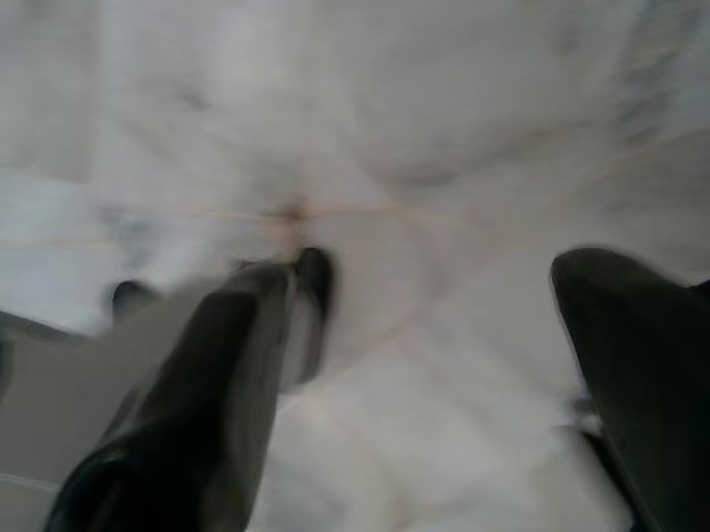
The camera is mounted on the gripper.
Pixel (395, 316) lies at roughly 0.633 meters from the camera.
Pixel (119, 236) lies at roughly 0.688 meters from the camera.
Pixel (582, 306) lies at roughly 0.088 meters from the camera.
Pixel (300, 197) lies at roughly 0.637 meters from the camera.
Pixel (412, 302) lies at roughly 0.630 meters from the camera.
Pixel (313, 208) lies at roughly 0.632 meters from the camera.
